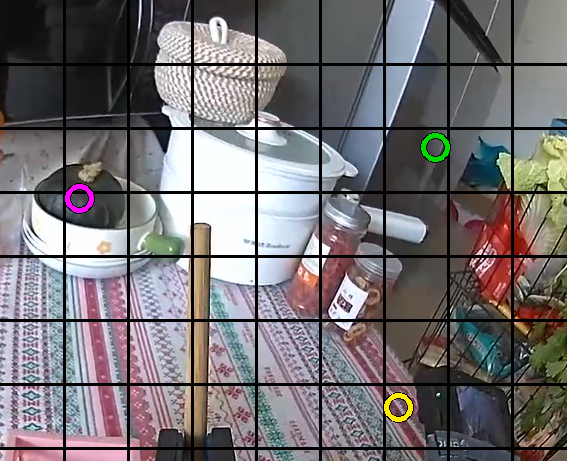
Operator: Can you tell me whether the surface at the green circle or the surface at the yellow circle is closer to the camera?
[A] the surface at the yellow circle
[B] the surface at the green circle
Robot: [A] the surface at the yellow circle
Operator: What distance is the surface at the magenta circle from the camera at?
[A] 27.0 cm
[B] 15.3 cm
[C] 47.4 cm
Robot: [C] 47.4 cm
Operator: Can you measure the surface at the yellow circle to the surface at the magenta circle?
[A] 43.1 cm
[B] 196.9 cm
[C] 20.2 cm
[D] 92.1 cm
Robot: [A] 43.1 cm
